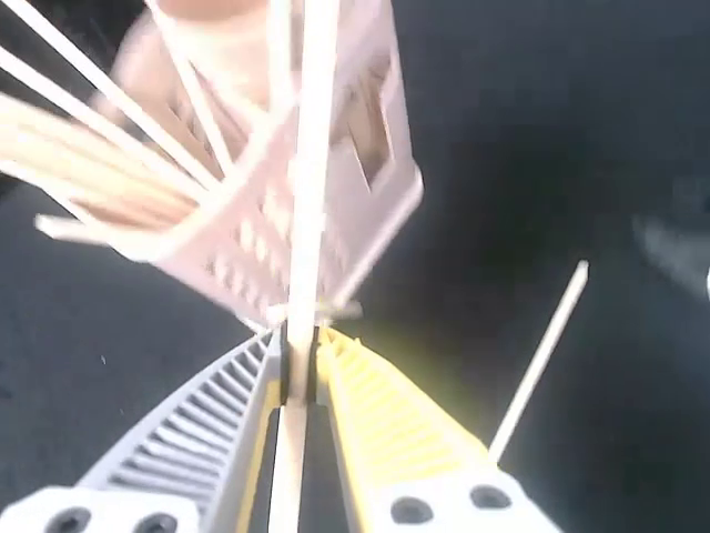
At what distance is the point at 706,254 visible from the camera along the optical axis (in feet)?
0.966

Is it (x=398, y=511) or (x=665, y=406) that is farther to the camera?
(x=665, y=406)

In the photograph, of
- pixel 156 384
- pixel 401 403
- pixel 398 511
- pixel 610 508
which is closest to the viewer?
pixel 398 511

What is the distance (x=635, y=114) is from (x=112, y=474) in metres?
0.376

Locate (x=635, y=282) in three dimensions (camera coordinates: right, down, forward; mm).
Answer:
(172, 13, 298)

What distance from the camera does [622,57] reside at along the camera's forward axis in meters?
0.363

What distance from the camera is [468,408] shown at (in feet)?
0.956

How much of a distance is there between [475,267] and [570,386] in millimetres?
90

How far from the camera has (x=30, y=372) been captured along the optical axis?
379 mm

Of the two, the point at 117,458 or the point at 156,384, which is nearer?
the point at 117,458

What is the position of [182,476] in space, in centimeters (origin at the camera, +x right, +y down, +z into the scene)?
(-2.5, 3.4, 7.9)

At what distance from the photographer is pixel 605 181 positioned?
1.077ft

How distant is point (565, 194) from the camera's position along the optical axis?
1.088ft

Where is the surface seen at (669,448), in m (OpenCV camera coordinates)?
(0.168, 0.096, 0.259)

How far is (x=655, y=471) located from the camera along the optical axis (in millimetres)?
256

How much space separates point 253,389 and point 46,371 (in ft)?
1.130

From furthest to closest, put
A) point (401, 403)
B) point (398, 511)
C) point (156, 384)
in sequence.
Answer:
point (156, 384), point (401, 403), point (398, 511)

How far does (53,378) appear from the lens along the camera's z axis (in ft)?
1.220

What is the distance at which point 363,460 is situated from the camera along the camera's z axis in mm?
85

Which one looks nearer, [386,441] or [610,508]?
[386,441]

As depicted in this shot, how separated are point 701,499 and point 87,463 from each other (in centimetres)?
36.0

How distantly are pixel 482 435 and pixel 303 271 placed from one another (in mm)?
205

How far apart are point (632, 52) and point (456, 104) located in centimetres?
12.7
